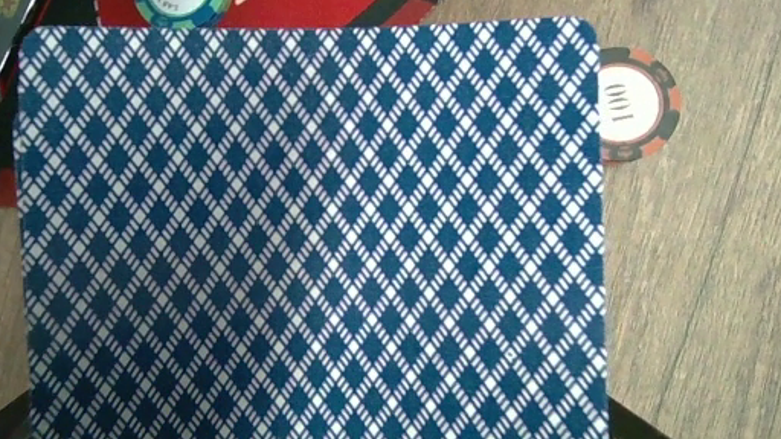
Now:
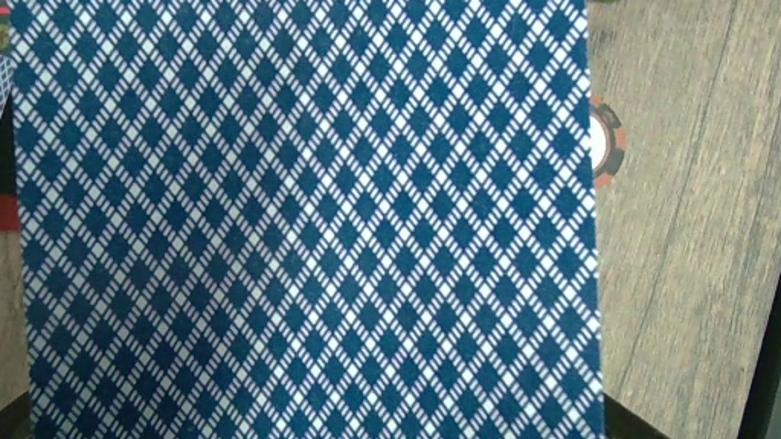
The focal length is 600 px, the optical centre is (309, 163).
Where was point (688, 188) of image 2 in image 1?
[750, 153]
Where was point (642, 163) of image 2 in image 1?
[698, 127]
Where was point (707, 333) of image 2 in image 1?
[770, 311]
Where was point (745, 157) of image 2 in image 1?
out of view
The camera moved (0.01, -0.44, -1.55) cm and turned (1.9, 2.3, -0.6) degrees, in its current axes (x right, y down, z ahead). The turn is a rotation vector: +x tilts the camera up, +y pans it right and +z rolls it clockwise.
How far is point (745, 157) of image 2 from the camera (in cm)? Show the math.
Match in image 1: out of view, so can't triangulate
Estimated depth ≈ 23.1 cm
